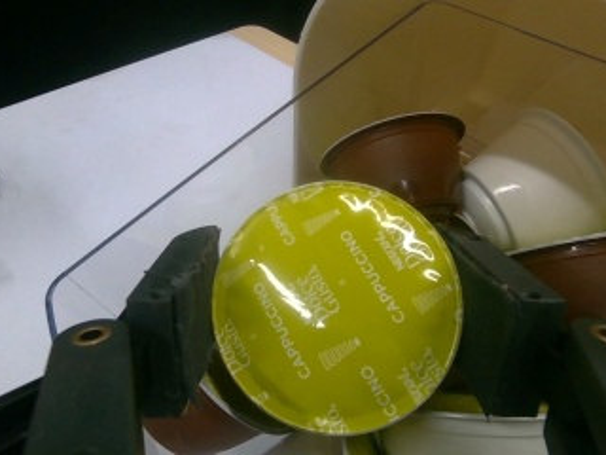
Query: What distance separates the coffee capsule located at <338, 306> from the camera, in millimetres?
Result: 84 mm from the camera.
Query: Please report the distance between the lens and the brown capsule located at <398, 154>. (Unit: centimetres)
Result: Roughly 13.2 cm.
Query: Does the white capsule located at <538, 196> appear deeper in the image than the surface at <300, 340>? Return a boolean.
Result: true
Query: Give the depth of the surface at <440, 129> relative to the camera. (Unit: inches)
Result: 5.3 in or so.
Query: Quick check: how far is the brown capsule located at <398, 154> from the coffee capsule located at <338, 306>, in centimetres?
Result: They're about 6.6 cm apart.
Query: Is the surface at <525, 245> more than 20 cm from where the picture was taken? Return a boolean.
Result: false
